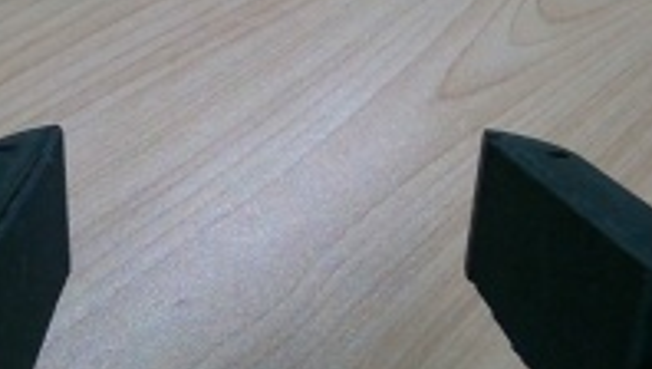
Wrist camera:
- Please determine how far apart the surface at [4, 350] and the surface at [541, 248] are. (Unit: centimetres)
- about 6.2 centimetres
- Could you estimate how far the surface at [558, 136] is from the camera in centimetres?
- about 18.0 centimetres
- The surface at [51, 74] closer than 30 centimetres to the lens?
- yep
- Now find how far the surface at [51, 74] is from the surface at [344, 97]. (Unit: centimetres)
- about 7.3 centimetres
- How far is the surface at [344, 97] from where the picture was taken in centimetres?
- about 17.8 centimetres
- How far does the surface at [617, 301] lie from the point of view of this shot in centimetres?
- about 7.8 centimetres
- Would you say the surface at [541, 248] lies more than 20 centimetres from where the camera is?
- nope
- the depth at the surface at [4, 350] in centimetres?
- about 7.1 centimetres
